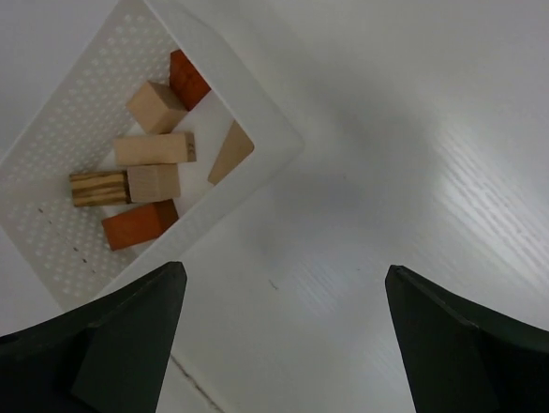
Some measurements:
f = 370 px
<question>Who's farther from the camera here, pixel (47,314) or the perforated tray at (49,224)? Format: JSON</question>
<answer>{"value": "pixel (47,314)"}</answer>
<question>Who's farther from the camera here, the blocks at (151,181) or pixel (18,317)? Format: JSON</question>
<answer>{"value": "pixel (18,317)"}</answer>
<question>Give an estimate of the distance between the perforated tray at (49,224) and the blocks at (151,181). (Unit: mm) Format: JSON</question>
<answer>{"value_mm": 90}</answer>
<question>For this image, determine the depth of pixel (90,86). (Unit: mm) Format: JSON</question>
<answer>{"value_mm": 256}</answer>
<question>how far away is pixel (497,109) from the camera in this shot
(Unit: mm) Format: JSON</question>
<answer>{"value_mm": 242}</answer>
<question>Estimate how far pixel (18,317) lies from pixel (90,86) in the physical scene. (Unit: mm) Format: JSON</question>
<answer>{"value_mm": 328}</answer>
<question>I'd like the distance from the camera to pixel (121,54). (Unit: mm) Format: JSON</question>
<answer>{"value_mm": 250}</answer>
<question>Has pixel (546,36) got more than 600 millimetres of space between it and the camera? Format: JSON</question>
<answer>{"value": false}</answer>
